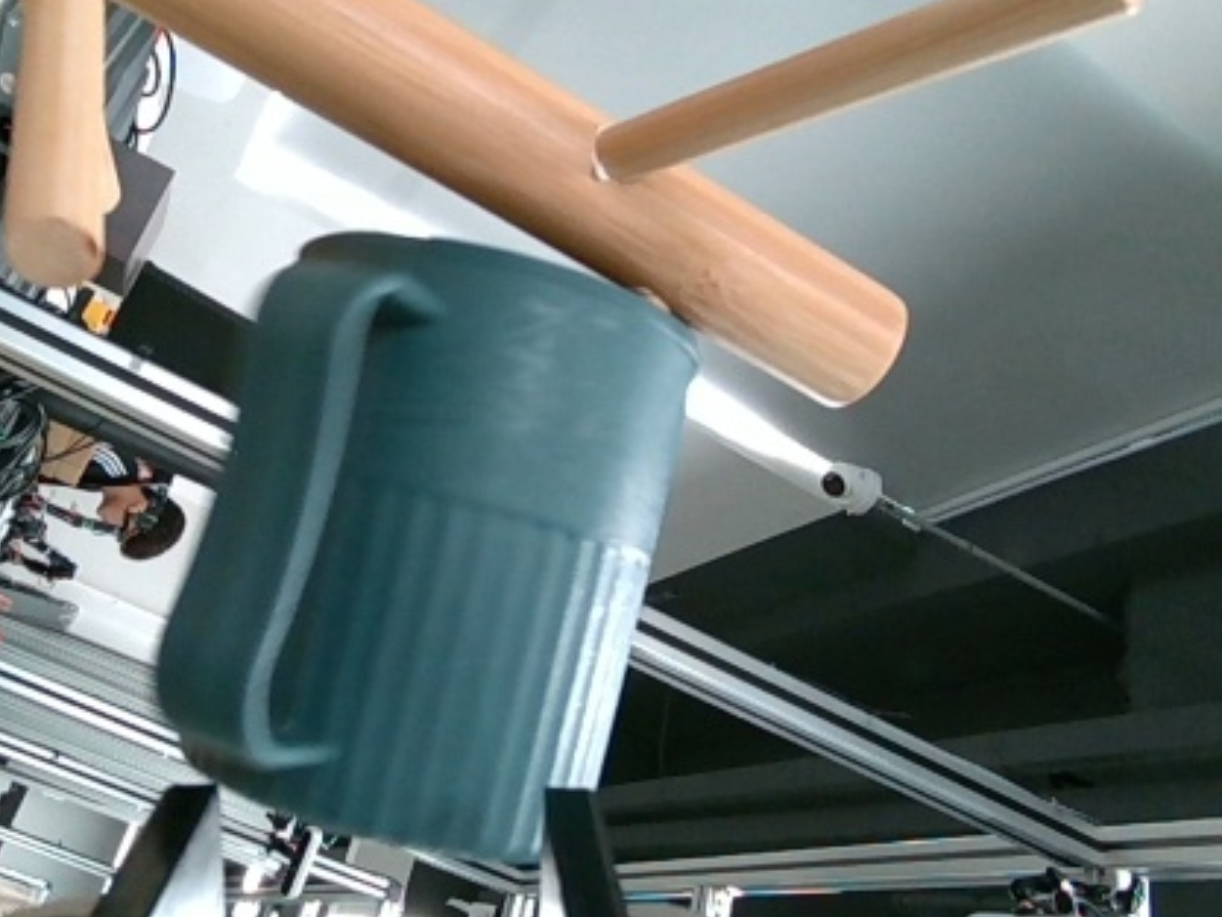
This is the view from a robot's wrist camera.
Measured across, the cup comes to 6.8 centimeters.
